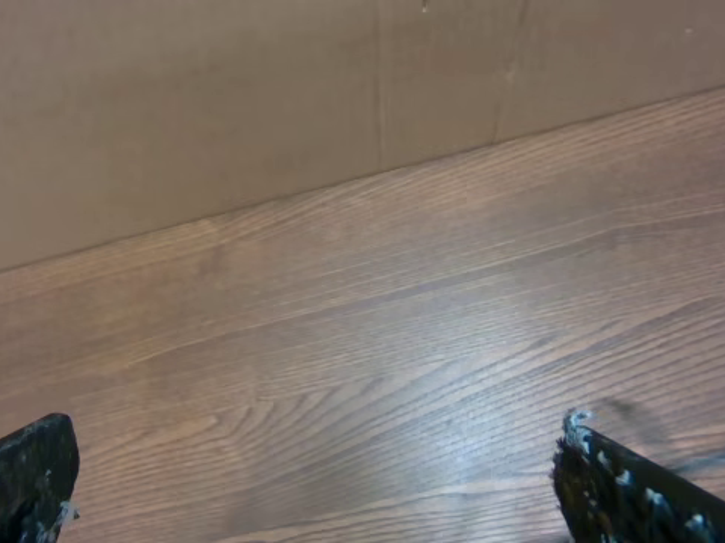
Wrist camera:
Question: Please tell me the depth of the spot at pixel (x=130, y=343) as seen from the camera. In centimeters, please. Roughly is fine.
Answer: about 57 cm

Question: Is the spot at pixel (x=154, y=239) out past 100 cm from the camera? Yes or no?
Answer: no

Question: distance from camera to the spot at pixel (x=591, y=246) in centimeters? Roughly is fine.
Answer: about 58 cm

Question: What is the distance between the camera and the spot at pixel (x=420, y=334) in centimeters? Roughly is fine.
Answer: about 55 cm

Question: Find the distance between the spot at pixel (x=165, y=55) and the camera. In centimeters, please. Roughly is fine.
Answer: about 42 cm

Question: how far apart the spot at pixel (x=165, y=55) and the spot at pixel (x=154, y=239)
In centimeters, please. Roughly is fine.
Answer: about 28 cm

Question: What's the distance to the spot at pixel (x=280, y=228) from the camera position in centimeters? Roughly is fine.
Answer: about 62 cm

